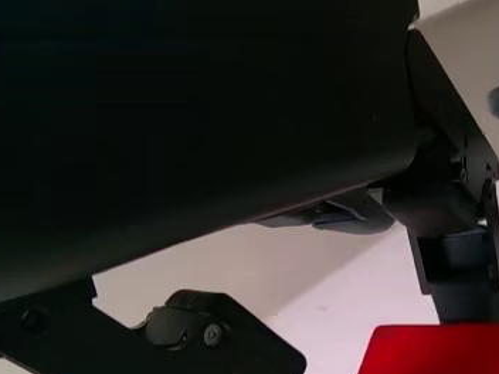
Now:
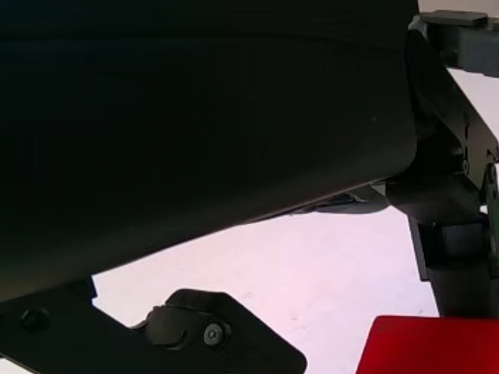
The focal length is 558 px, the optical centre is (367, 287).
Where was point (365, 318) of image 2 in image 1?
out of view
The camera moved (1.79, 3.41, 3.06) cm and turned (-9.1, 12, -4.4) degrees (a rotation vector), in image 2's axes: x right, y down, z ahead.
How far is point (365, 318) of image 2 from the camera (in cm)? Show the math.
Same point in image 1: out of view, so can't triangulate
Depth ≈ 27.6 cm
